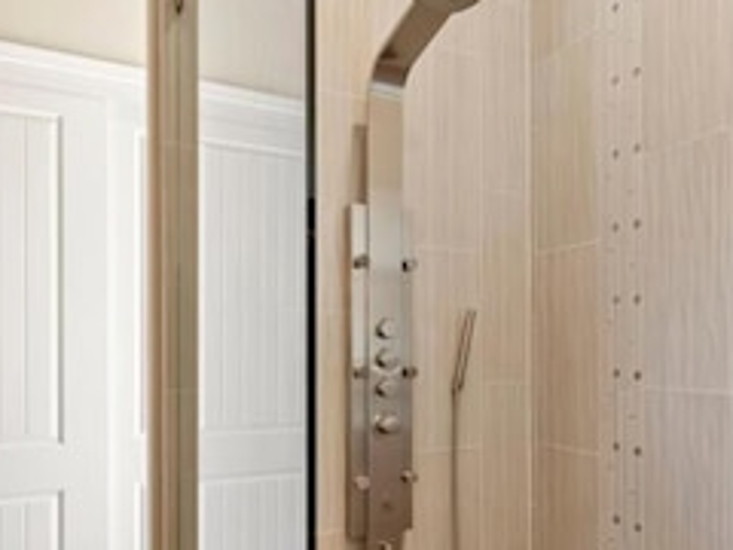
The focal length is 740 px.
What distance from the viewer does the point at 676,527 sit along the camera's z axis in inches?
60.1

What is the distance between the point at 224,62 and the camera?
4.38 feet

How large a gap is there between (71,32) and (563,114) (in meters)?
1.90

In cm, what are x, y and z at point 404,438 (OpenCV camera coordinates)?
(11, 41, 181)

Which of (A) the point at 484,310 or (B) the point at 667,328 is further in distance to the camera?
(A) the point at 484,310

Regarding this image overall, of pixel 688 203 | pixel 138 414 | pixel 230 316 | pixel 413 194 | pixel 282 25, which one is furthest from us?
pixel 138 414

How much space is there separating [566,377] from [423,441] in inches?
16.4

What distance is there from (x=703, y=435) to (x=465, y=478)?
66 centimetres

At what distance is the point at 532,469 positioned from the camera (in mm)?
1990

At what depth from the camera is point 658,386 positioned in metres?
1.60

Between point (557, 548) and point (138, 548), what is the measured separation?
1706mm

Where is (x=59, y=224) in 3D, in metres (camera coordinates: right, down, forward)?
(-1.08, -0.16, 2.85)

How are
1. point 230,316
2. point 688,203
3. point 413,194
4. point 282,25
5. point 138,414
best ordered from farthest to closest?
point 138,414, point 413,194, point 688,203, point 230,316, point 282,25

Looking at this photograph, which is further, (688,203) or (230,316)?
(688,203)

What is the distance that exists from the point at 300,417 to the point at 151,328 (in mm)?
1067

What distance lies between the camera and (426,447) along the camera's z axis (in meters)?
1.88

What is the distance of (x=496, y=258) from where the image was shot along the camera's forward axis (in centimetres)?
201

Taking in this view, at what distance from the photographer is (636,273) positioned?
1682 millimetres

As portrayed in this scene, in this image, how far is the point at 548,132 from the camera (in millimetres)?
2013

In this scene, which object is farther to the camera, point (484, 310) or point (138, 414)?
point (138, 414)

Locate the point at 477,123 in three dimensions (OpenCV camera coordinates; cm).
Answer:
(32, -40, 202)

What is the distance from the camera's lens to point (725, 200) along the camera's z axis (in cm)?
146

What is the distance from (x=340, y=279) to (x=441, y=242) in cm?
30
